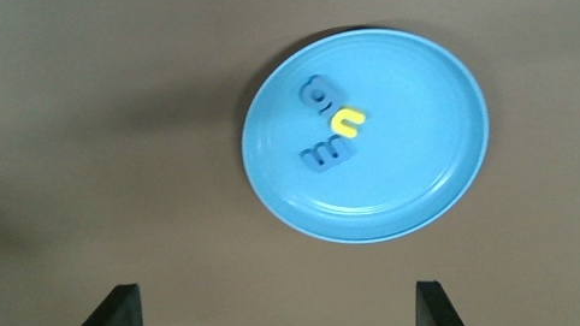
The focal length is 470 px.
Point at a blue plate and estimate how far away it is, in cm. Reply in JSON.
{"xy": [368, 129], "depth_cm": 39.1}
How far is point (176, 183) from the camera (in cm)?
41.3
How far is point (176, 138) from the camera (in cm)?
39.3
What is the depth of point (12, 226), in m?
0.43
